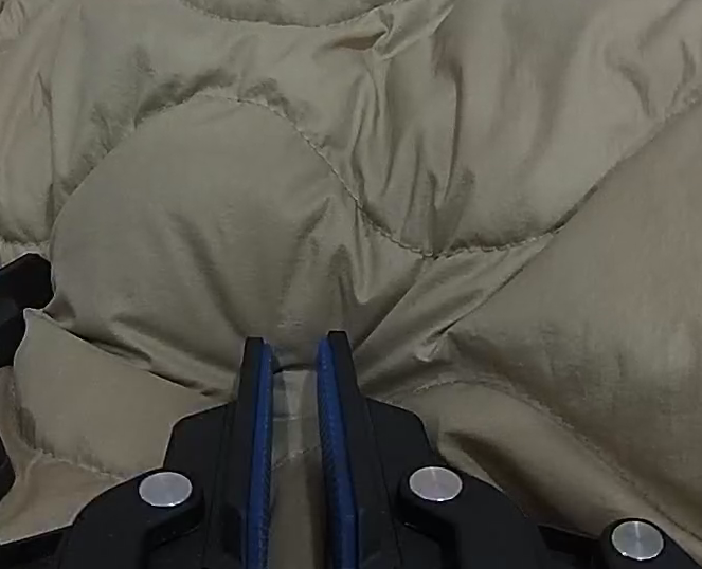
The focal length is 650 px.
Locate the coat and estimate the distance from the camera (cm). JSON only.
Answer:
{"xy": [499, 179], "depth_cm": 11.4}

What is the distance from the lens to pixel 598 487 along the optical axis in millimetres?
93

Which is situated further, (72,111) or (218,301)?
(72,111)

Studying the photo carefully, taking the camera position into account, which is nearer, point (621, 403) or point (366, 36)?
point (621, 403)

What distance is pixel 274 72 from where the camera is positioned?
0.138 meters

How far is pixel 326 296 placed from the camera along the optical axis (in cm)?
12.3

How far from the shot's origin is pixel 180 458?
0.088 metres

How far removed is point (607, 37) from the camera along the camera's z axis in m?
0.121

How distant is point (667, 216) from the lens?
0.331 feet

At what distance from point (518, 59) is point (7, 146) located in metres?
0.131

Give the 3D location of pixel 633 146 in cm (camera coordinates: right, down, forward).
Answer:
(5.3, -2.4, 11.2)

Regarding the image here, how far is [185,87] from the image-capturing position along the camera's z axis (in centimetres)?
14.1

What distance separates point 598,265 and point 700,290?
0.018 meters

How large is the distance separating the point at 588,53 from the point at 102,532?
119mm

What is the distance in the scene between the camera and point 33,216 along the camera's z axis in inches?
5.94

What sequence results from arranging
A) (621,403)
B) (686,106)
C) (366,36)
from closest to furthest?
(621,403) < (686,106) < (366,36)

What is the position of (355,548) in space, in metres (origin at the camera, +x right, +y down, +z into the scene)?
(0.001, 0.032, 0.075)
